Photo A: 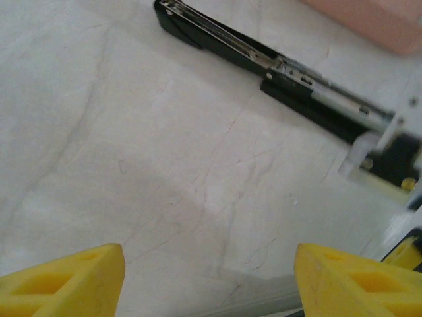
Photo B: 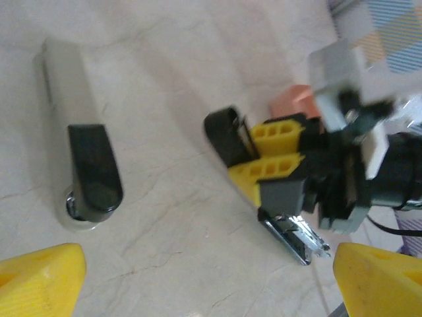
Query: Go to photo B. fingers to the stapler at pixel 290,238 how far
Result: 10.3 inches.
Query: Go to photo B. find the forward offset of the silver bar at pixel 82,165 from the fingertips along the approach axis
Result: Approx. 3.1 inches.
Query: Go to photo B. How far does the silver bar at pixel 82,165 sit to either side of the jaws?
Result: Close to 3.2 inches to the left.
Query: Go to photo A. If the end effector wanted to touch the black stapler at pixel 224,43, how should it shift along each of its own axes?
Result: 0.6 inches to the right, 2.5 inches up and 8.1 inches forward in the hand's frame.
